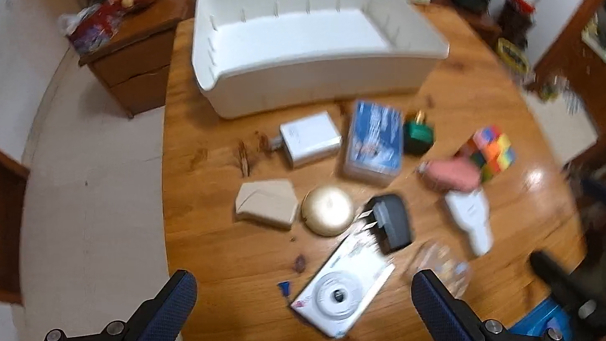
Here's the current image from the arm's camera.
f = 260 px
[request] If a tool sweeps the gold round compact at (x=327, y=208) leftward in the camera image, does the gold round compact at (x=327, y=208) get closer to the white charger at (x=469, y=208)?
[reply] No
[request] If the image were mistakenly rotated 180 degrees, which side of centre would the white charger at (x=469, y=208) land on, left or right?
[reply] Left
